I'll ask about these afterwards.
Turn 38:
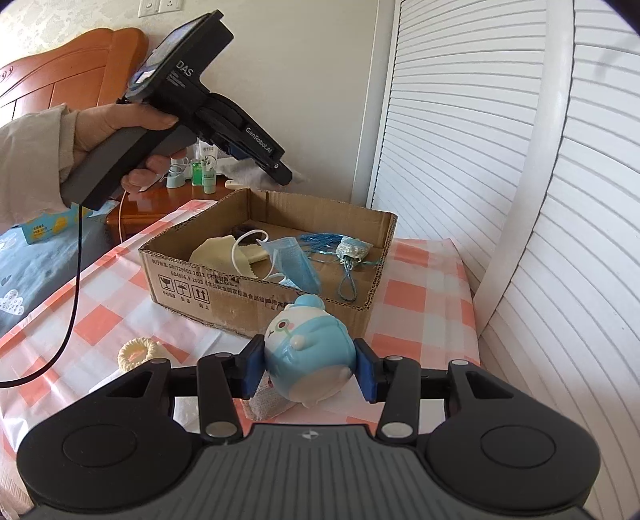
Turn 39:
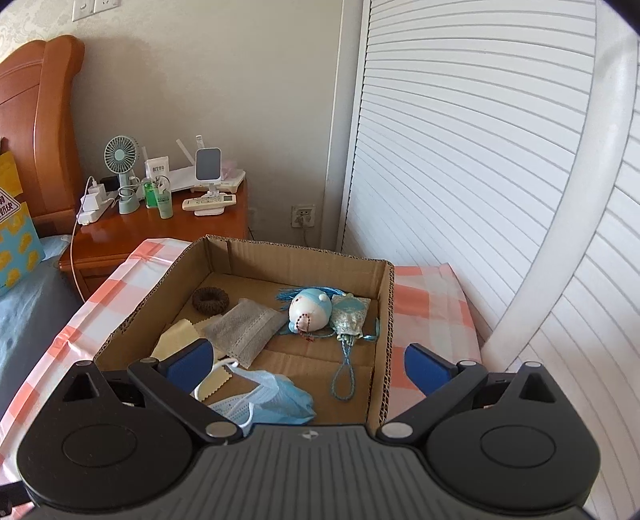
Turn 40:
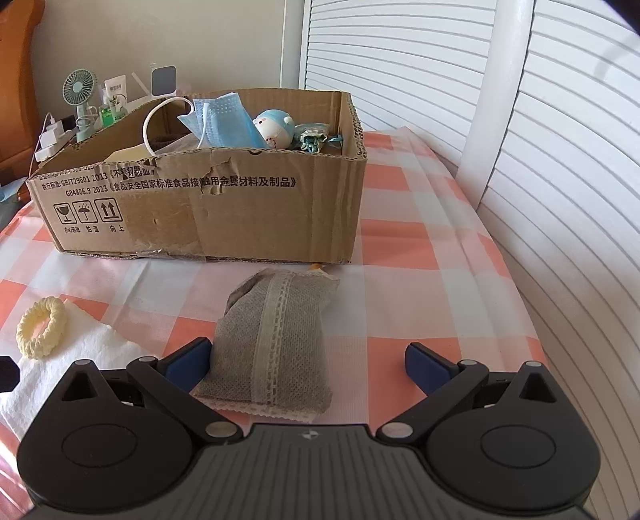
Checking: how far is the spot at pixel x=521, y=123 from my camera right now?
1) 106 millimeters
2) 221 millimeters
2) 221 millimeters

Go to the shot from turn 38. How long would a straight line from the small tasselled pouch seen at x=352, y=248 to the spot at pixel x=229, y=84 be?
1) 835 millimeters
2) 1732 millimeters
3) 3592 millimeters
1) 835 millimeters

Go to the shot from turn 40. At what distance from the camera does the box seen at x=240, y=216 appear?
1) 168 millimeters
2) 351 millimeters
1) 168 millimeters

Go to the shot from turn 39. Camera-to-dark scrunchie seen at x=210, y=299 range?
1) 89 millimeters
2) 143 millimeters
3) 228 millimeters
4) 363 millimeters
4) 363 millimeters

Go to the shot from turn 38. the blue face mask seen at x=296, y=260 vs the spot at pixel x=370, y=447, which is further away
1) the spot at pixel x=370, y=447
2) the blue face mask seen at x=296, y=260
2) the blue face mask seen at x=296, y=260

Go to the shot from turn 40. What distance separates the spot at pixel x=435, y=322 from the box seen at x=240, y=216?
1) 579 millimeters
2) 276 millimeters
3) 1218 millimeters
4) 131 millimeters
4) 131 millimeters

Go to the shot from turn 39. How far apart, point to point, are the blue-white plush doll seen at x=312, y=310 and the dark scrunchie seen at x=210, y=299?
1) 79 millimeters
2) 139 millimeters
2) 139 millimeters

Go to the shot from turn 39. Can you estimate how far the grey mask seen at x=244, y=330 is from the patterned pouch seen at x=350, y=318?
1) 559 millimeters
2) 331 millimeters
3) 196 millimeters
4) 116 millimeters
4) 116 millimeters

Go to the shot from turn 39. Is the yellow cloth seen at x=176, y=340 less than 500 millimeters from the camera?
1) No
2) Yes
2) Yes

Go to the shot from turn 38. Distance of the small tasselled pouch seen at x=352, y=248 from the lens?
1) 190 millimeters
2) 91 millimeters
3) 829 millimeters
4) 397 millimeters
4) 397 millimeters

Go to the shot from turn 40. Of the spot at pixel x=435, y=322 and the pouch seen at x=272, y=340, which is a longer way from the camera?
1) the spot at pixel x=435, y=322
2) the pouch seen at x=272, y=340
1) the spot at pixel x=435, y=322

